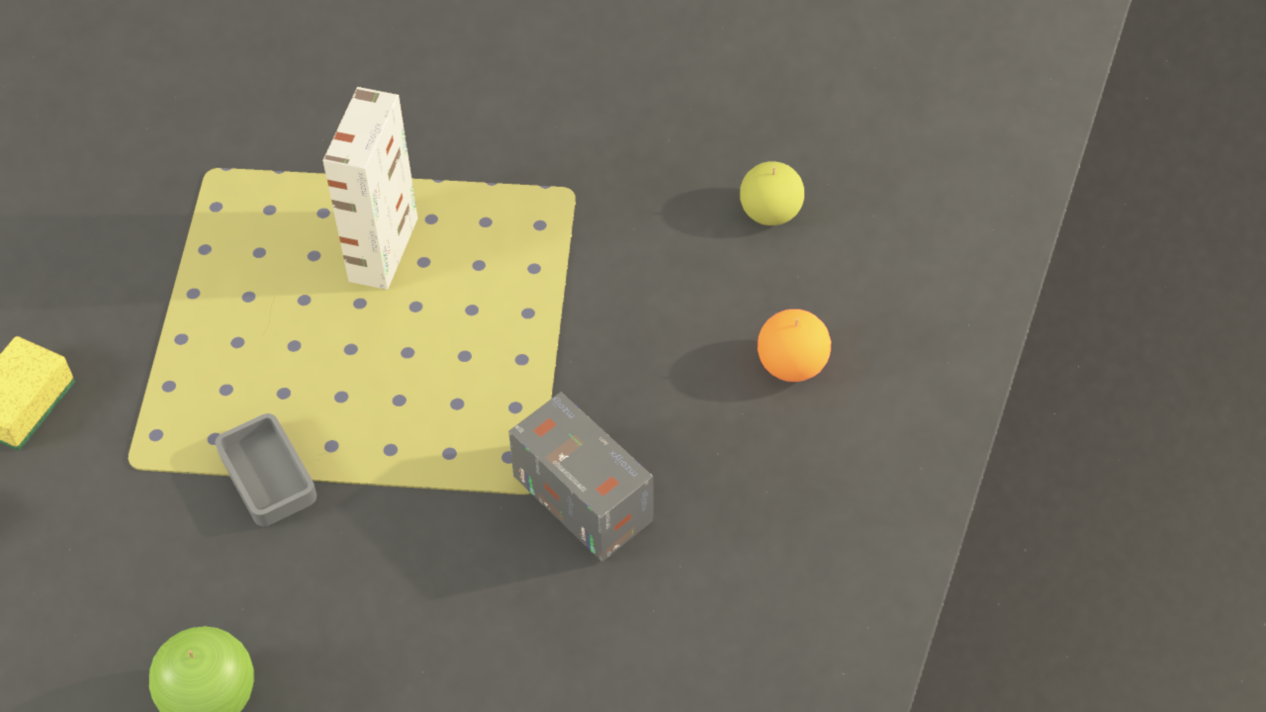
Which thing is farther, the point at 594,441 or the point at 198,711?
the point at 594,441

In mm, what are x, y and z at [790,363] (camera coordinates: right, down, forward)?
(142, 7, 1702)

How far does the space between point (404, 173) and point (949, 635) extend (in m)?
1.116

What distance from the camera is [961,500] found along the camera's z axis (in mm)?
1670

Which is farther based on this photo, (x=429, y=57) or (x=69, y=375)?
(x=429, y=57)

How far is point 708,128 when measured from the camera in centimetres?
192.4

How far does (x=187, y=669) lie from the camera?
1497 millimetres

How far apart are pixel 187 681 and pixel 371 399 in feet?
1.122

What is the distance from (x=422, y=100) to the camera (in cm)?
194.7

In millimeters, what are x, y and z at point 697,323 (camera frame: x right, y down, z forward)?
(61, -30, 1782)

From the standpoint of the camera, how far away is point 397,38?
1.999 meters

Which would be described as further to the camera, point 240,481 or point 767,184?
point 767,184

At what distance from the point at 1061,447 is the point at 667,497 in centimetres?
116.4

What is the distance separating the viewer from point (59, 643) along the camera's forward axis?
1.595 metres

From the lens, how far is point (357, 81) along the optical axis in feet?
6.441

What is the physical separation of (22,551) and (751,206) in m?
0.739

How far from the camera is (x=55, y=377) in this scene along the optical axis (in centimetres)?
171.4

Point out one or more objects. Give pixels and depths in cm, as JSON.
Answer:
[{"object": "box", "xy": [371, 187], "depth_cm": 168.7}]
